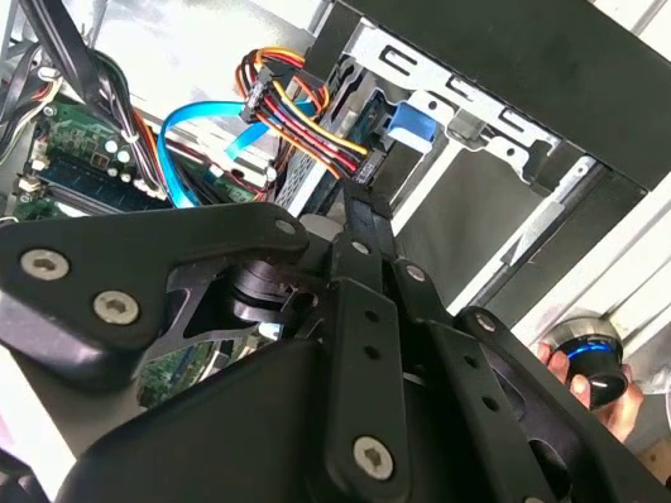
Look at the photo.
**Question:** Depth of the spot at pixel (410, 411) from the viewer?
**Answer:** Around 0.085 m.

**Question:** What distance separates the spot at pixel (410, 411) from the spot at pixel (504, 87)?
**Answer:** Around 0.114 m.

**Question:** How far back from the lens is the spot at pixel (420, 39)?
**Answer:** Around 0.148 m.

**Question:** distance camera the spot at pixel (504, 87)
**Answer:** Around 0.157 m.

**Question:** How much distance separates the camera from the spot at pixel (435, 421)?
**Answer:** Around 0.086 m.

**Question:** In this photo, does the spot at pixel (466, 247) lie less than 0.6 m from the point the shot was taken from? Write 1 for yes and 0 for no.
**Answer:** 1

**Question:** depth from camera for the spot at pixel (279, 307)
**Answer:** Around 0.110 m.

